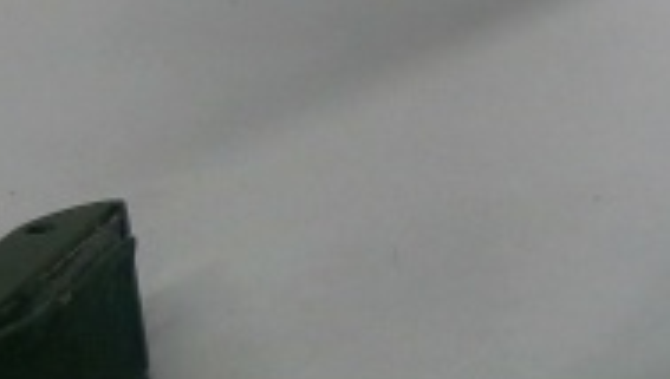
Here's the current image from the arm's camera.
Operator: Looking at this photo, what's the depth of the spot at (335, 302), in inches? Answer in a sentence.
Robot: The estimated depth of the spot at (335, 302) from the camera is 4.1 inches.
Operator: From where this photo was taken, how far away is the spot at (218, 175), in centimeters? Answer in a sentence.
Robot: From where the picture was taken, the spot at (218, 175) is about 11.7 centimeters away.
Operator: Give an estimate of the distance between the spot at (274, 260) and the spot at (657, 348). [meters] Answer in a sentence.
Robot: A string stretched from the spot at (274, 260) to the spot at (657, 348) would measure 0.054 meters.
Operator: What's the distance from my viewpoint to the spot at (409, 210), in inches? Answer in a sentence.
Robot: Along the camera's viewing axis, the spot at (409, 210) is 4.4 inches out.
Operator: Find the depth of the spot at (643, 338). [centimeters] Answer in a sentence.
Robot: The estimated depth of the spot at (643, 338) from the camera is 9.7 centimeters.
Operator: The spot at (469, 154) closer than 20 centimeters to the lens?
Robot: Yep
